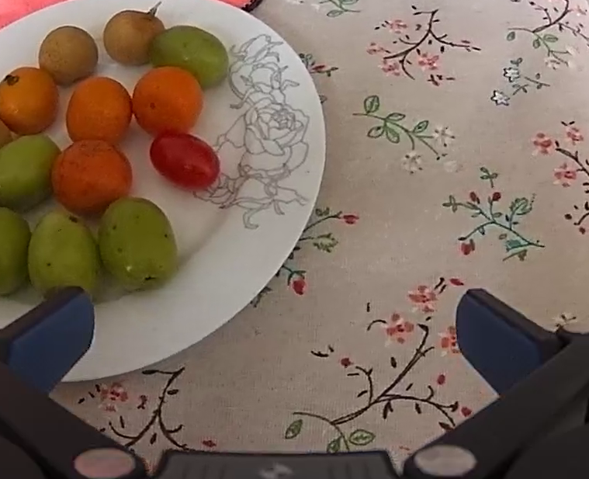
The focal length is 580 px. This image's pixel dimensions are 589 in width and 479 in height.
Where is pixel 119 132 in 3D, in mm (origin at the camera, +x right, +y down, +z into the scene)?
(-72, -43, 226)

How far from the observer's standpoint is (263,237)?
210 millimetres

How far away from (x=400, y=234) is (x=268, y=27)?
0.117 metres

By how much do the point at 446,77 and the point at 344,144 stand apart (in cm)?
6.7

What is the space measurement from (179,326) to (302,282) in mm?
49

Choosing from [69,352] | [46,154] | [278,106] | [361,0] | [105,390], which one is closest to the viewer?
[69,352]

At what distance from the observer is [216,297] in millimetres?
199

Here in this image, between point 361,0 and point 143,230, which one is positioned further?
point 361,0

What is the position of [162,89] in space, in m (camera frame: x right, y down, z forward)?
(-0.053, -0.060, 0.224)

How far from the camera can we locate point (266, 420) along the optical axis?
190 mm

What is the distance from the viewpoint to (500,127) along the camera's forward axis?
9.83 inches

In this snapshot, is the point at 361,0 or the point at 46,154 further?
the point at 361,0

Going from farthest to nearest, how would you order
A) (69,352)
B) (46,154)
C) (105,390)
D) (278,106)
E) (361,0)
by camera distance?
1. (361,0)
2. (278,106)
3. (46,154)
4. (105,390)
5. (69,352)

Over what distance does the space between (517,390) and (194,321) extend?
0.137m

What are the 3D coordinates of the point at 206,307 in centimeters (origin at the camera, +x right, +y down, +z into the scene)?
(-3.0, 2.4, 19.7)

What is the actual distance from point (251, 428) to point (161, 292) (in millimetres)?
57

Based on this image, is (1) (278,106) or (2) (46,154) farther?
(1) (278,106)

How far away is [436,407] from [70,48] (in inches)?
8.59

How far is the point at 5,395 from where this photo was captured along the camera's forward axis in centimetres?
6.9

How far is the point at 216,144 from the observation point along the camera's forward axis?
242mm

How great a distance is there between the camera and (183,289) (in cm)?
20.2

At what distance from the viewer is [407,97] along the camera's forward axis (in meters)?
0.259

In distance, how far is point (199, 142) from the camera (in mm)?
220
